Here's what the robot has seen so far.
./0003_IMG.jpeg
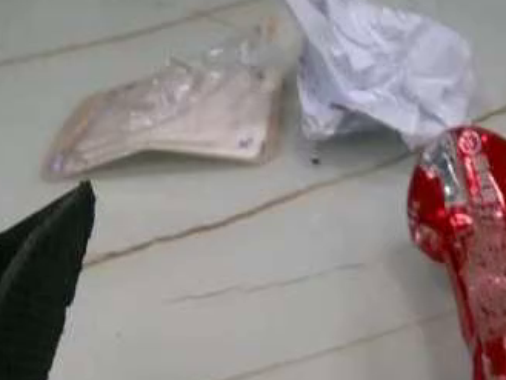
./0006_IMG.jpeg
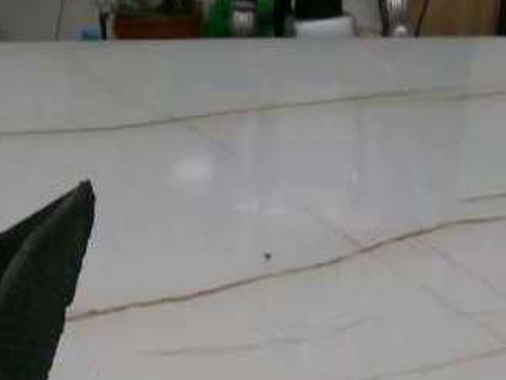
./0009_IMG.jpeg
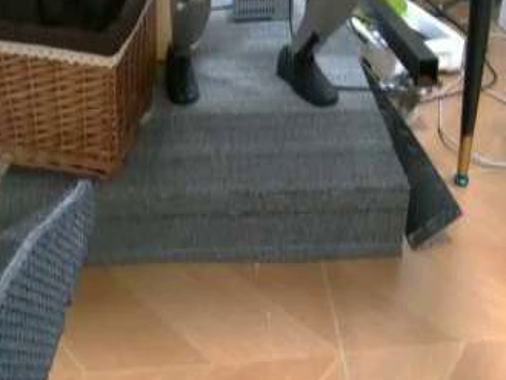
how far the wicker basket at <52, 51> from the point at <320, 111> Roughly 556 mm.
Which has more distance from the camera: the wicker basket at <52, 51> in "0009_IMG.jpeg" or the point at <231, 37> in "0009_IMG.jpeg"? The point at <231, 37> in "0009_IMG.jpeg".
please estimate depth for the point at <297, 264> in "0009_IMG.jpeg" Roughly 931 mm.
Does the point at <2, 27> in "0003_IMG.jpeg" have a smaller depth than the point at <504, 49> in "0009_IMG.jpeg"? Yes.
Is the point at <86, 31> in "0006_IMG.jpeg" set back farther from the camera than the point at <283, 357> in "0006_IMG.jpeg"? Yes.
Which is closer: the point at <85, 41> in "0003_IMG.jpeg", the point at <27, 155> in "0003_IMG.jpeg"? The point at <27, 155> in "0003_IMG.jpeg".
